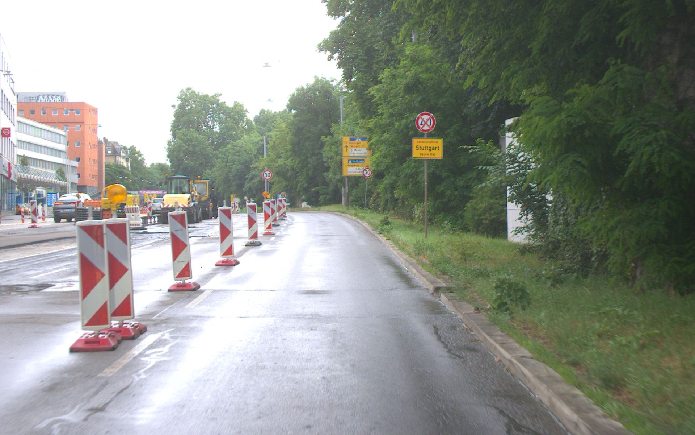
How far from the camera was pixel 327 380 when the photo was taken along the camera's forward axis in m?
10.3

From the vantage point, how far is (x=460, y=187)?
154 ft

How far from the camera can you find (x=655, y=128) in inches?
581

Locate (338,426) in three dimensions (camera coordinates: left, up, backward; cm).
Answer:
(4, -141, -826)

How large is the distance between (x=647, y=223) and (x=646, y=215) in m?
0.14

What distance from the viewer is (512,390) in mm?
9851

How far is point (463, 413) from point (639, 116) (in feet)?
24.4

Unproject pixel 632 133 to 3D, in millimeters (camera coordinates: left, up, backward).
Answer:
(-3436, 947, -14849)

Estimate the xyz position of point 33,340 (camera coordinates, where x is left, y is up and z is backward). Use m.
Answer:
(3.25, -1.32, -12.94)

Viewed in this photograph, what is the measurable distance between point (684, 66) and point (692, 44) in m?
0.32

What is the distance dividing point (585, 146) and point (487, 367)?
5.17m

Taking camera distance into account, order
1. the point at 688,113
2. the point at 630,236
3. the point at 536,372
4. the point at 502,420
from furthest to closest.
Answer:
the point at 688,113 → the point at 630,236 → the point at 536,372 → the point at 502,420

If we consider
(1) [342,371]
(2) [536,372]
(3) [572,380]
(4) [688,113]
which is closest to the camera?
(3) [572,380]

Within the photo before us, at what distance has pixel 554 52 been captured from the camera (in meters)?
18.0

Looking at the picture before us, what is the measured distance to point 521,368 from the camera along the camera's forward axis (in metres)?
10.7

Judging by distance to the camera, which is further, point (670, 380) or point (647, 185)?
point (647, 185)

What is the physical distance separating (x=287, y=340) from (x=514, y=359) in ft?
9.32

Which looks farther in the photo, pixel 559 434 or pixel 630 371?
pixel 630 371

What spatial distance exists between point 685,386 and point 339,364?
3625 millimetres

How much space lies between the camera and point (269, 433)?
8.04m

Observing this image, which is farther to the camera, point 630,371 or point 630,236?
point 630,236

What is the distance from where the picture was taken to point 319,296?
18.5m

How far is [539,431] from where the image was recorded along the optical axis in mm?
8199
